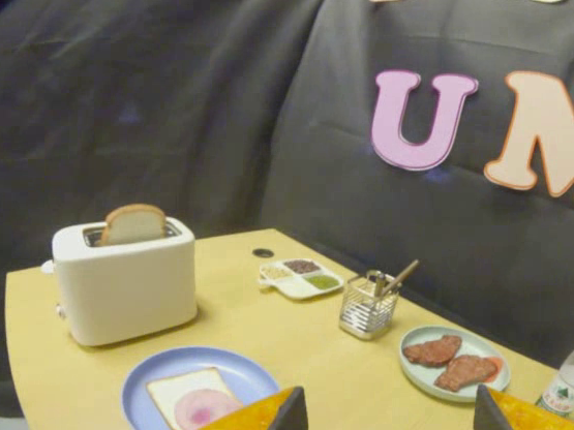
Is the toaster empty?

No, there is bread in it.

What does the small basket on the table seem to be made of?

It seems to be made of metal wire.

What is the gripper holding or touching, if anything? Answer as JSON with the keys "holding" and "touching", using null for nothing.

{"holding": null, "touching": null}

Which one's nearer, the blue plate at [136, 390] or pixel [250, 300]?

the blue plate at [136, 390]

